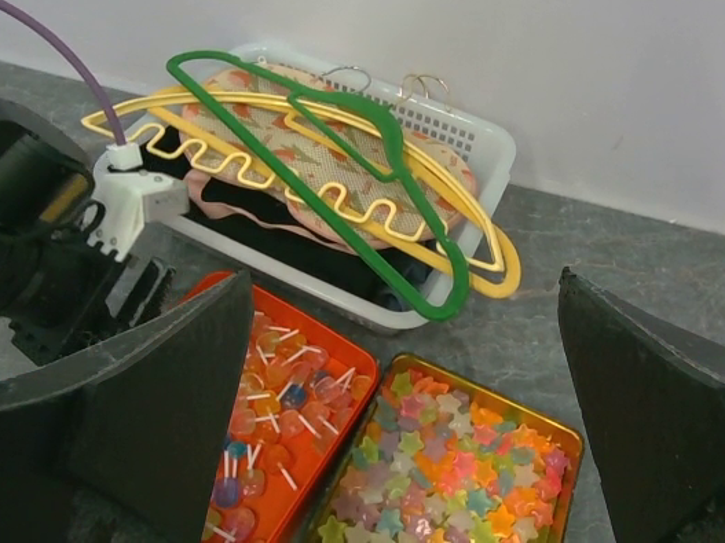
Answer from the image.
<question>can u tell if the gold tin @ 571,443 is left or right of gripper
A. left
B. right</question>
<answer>B.</answer>
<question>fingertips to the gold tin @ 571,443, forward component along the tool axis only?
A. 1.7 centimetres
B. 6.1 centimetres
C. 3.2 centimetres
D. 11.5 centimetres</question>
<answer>B.</answer>
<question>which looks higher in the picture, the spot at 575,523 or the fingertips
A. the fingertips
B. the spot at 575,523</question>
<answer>A.</answer>
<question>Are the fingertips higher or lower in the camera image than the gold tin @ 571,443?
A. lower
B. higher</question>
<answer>B.</answer>
